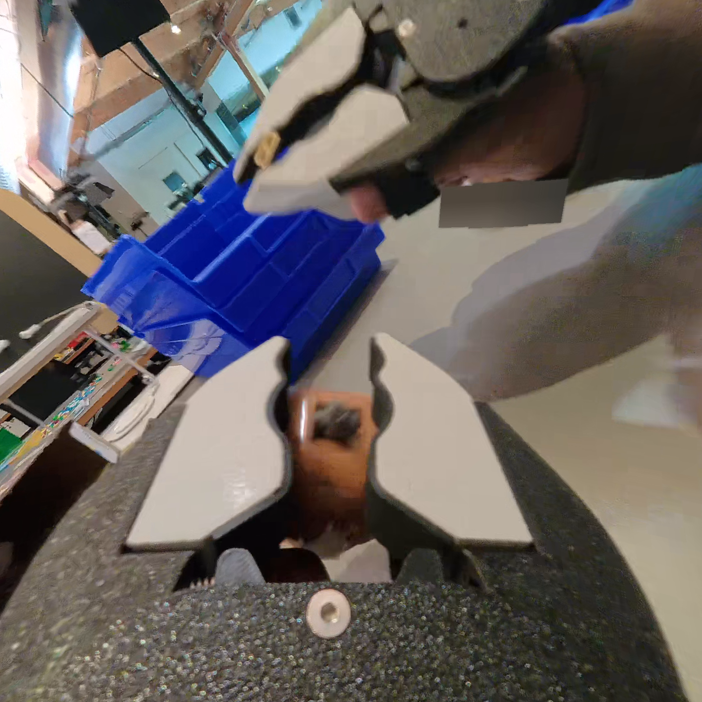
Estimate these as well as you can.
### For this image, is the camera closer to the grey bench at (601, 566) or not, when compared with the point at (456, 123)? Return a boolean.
True

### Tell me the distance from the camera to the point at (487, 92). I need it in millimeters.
145 mm

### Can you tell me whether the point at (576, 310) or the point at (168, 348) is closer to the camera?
The point at (576, 310)

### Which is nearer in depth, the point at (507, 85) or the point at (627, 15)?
The point at (507, 85)

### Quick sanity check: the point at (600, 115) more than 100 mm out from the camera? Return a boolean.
True

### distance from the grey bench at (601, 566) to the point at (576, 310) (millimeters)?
192 mm

